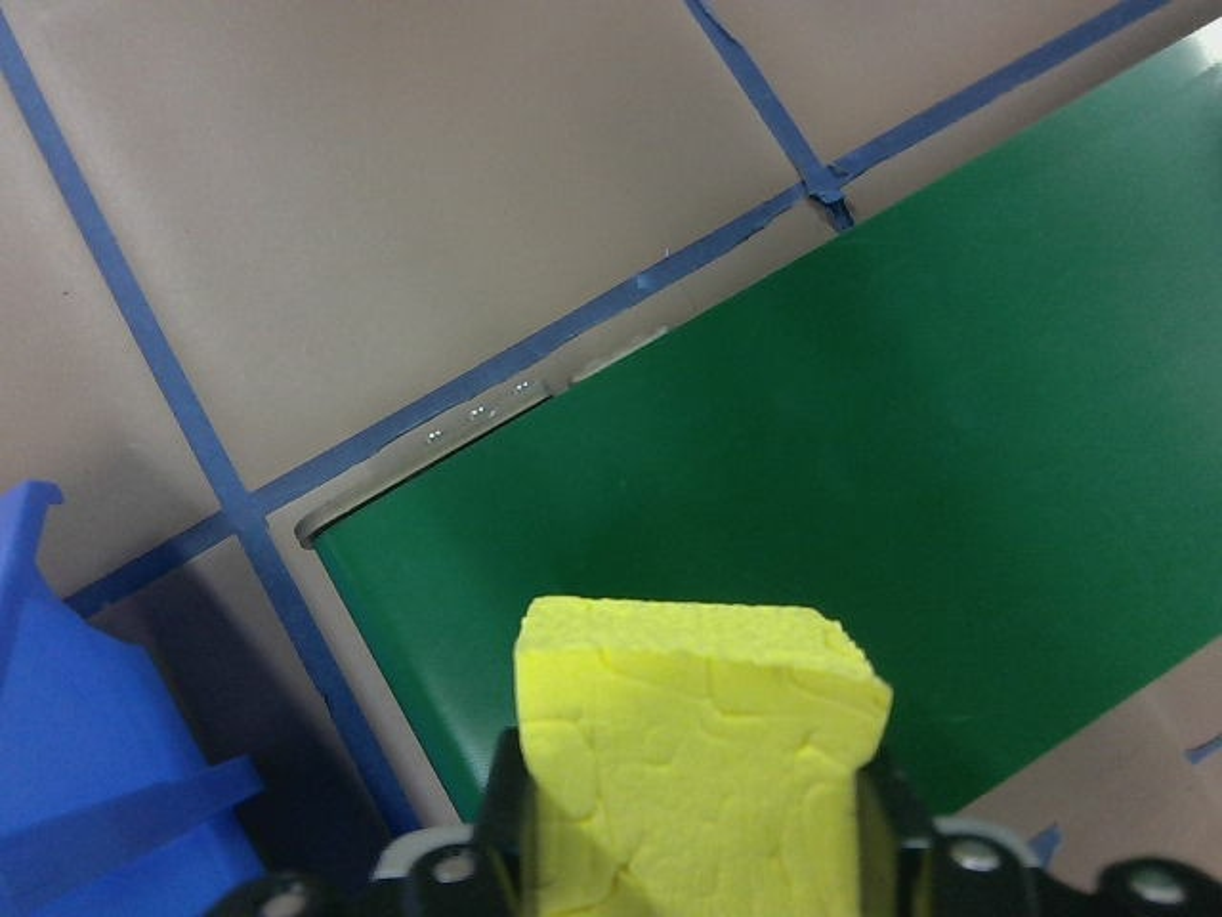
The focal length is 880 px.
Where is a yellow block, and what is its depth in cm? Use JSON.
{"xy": [697, 736], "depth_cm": 13.6}
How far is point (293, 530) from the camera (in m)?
0.31
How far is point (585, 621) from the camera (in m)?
0.15
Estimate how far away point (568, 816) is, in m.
0.14
